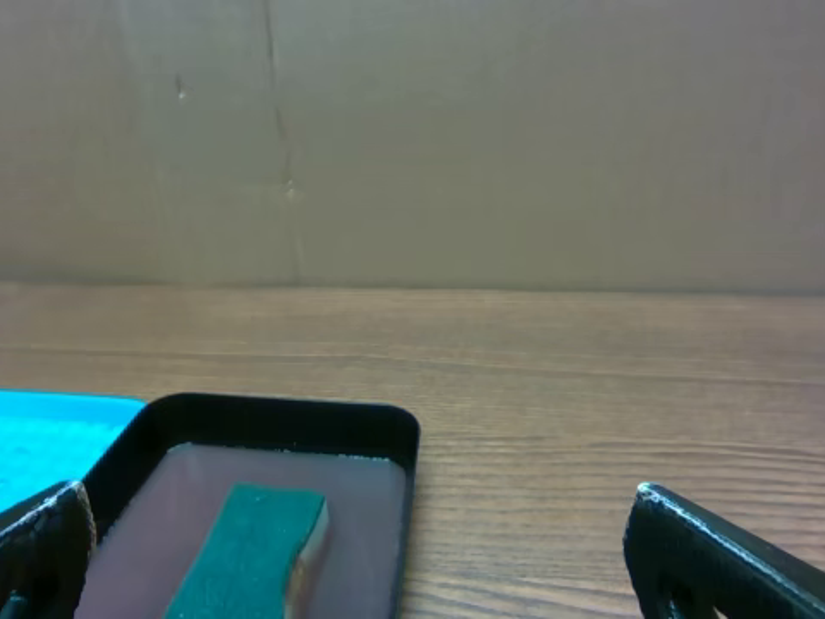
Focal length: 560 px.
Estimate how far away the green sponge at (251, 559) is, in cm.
27.7
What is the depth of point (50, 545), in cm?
8.3
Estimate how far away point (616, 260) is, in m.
0.589
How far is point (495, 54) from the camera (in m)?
0.513
